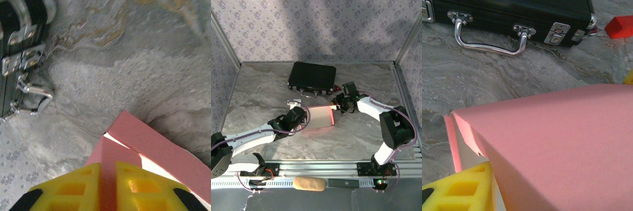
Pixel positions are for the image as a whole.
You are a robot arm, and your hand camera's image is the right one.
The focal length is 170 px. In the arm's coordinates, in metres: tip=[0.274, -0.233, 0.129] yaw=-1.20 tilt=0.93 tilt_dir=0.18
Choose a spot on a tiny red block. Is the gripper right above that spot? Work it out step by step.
Tiny red block: at (624, 26)
Spot straight below the gripper: (485, 181)
Gap right in the picture ≈ 0.240 m
Gap up in the picture ≈ 0.268 m
Picture right, in the arm's axes = (cos(yaw), sin(yaw)) = (cos(-1.20), sin(-1.20)) = (0.362, -0.932)
Picture up, in the arm's axes = (-sin(yaw), cos(yaw)) = (0.932, 0.362)
Move = gap right × picture right + gap up × picture up = 0.240 × (0.362, -0.932) + 0.268 × (0.932, 0.362) = (0.337, -0.127) m
New position = tip + move = (0.274, -0.233) + (0.337, -0.127) = (0.611, -0.360) m
Length of the move = √(0.337² + (-0.127)²) = 0.360 m
Lined up (within 0.02 m)? 0.360 ≥ 0.02, so no
